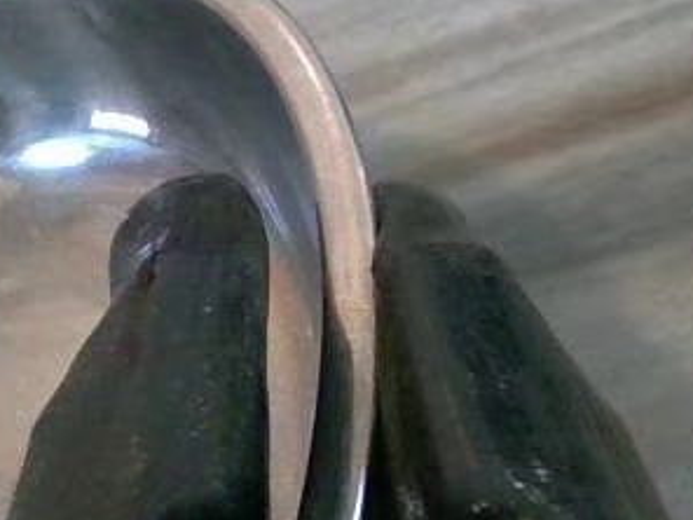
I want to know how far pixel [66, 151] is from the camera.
Looks like 16.5cm.
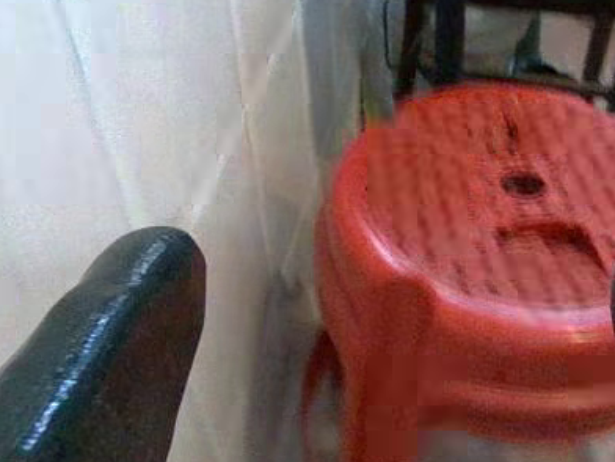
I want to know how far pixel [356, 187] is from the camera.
Looks like 46.0cm.
